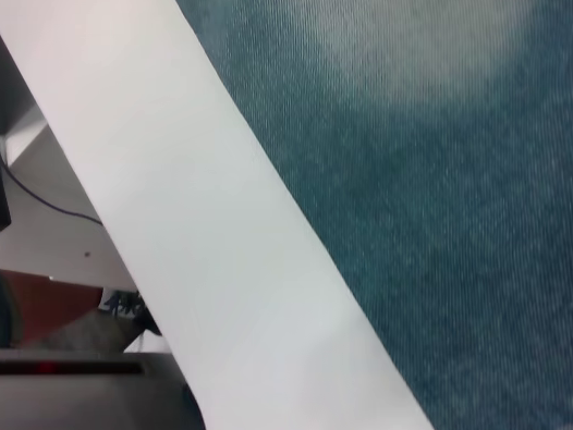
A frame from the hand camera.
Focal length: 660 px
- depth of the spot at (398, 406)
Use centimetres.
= 21.3
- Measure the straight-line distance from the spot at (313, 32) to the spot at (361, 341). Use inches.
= 4.6
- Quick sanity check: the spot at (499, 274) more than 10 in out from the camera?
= No.
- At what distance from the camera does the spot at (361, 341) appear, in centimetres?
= 22.4
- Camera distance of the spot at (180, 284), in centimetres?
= 26.7
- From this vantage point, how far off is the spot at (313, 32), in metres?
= 0.254
